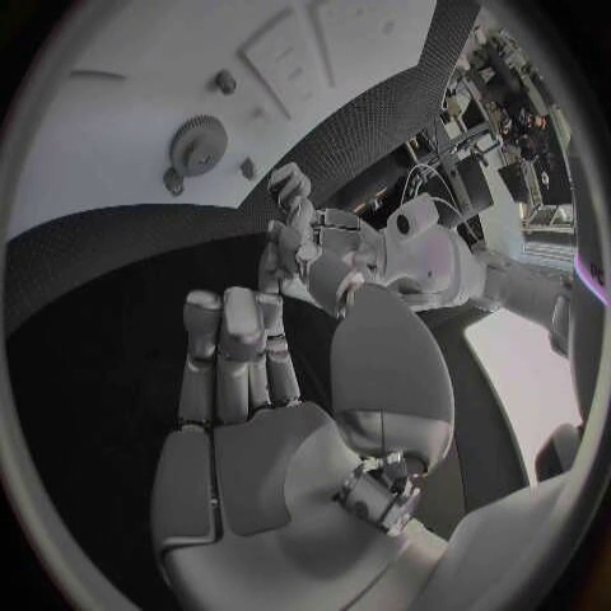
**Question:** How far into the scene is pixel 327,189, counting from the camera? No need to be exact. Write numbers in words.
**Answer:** five hundred nineteen millimetres

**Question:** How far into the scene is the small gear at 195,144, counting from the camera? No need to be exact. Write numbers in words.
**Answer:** one hundred thirteen millimetres

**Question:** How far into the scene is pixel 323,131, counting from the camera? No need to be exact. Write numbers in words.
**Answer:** two hundred thirty-six millimetres

